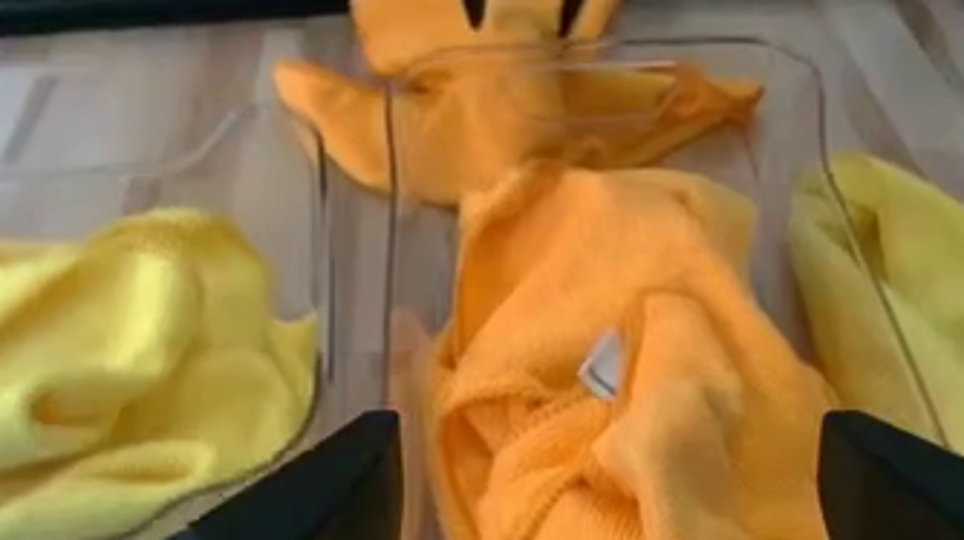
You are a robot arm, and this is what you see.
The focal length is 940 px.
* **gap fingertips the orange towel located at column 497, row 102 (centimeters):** 34.0
